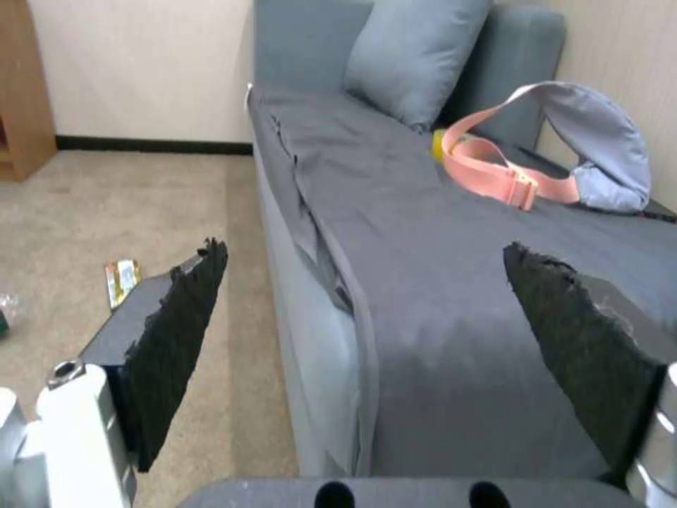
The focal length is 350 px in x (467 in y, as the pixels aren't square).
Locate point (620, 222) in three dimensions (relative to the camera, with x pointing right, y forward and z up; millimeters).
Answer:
(521, 632, 45)

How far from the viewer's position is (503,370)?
0.34 meters

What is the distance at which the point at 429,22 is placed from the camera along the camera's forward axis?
1006mm

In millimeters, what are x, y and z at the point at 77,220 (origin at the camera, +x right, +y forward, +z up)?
(-816, 1065, 81)

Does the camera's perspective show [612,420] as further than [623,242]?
No

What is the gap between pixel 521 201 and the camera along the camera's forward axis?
0.62 metres

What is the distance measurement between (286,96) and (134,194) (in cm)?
62.7

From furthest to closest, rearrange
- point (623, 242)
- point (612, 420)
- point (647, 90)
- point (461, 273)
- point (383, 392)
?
1. point (647, 90)
2. point (623, 242)
3. point (461, 273)
4. point (383, 392)
5. point (612, 420)

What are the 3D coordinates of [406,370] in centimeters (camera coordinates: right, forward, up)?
(6.1, 31.1, -7.8)

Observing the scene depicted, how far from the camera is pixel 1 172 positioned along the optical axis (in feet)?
3.89

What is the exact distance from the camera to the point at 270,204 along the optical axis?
0.67 meters

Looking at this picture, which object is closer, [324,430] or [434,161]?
[324,430]

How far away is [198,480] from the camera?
0.54 m

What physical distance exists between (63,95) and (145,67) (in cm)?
33.6

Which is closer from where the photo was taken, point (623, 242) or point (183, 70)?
point (623, 242)

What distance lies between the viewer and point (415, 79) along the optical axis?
1.00 m

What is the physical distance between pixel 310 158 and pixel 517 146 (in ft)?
2.13

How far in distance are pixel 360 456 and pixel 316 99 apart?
1.02 meters

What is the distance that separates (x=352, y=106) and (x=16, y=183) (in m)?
1.19

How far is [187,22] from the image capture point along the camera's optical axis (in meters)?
1.47

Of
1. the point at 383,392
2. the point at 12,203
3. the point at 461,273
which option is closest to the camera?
the point at 383,392

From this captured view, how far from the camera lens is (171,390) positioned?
9.0 centimetres

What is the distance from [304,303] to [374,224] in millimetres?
148
